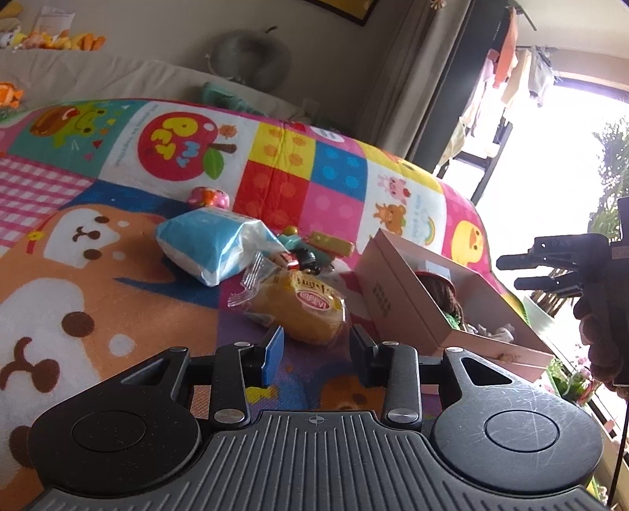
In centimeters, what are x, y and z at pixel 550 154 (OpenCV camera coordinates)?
(195.2, -88.9, 176.2)

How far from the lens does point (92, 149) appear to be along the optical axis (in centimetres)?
29.9

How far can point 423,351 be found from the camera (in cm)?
20.4

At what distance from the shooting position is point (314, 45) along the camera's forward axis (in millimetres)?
1025

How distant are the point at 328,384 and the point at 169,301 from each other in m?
0.129

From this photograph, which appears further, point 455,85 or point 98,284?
point 455,85

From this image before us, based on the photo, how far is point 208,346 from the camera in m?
0.176

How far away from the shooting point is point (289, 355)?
0.203m

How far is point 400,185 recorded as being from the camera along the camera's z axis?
0.517 meters

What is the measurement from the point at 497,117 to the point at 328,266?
2.745 m

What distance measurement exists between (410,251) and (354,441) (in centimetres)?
34.1

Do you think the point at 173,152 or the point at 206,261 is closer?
the point at 206,261

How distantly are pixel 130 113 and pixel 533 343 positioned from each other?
0.641 metres

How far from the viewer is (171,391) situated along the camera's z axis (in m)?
0.067

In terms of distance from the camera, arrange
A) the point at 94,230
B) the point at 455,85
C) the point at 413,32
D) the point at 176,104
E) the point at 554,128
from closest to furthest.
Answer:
the point at 94,230 → the point at 176,104 → the point at 413,32 → the point at 455,85 → the point at 554,128

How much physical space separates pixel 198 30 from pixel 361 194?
42.87 inches

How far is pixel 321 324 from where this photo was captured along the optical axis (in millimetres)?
209

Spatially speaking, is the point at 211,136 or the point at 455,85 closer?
the point at 211,136

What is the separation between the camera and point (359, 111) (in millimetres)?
1071

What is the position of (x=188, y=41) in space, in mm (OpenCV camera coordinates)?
(-530, -906, 872)

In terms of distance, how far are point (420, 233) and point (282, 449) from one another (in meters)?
0.519

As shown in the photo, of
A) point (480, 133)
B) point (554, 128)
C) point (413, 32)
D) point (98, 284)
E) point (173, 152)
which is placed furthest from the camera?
point (480, 133)

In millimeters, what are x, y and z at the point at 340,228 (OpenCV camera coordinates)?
(36, -50, 452)
